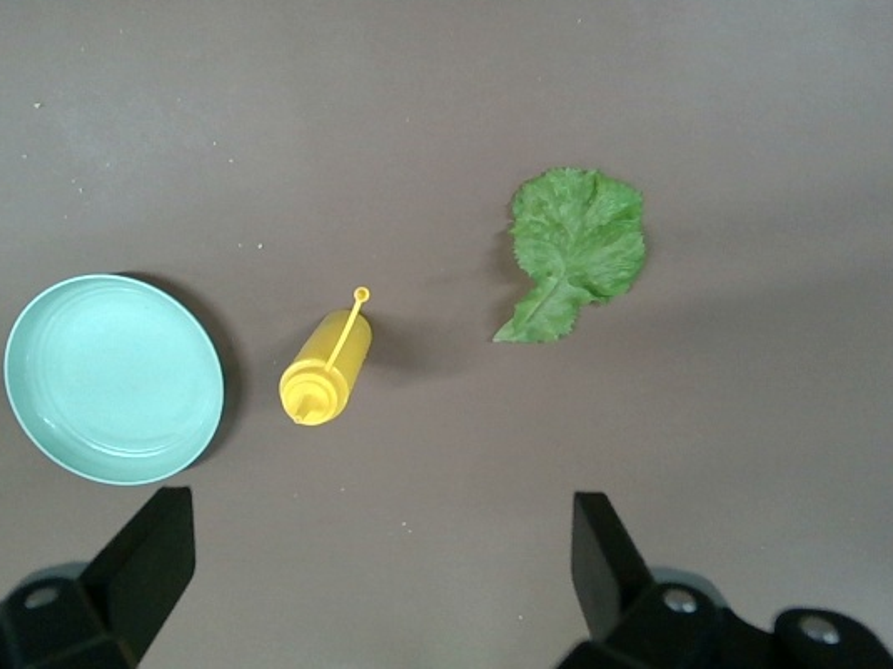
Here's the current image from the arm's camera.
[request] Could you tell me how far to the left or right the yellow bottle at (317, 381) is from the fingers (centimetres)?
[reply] 6.2 left
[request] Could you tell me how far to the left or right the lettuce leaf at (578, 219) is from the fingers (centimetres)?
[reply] 13.9 right
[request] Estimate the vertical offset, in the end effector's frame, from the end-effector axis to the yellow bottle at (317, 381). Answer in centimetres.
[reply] 4.4 down
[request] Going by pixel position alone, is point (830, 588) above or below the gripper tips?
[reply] below
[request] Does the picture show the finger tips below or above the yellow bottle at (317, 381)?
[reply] below
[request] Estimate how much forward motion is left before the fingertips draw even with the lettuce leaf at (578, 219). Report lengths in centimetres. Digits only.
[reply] 39.1
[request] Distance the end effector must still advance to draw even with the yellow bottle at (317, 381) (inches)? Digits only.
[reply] 10.4
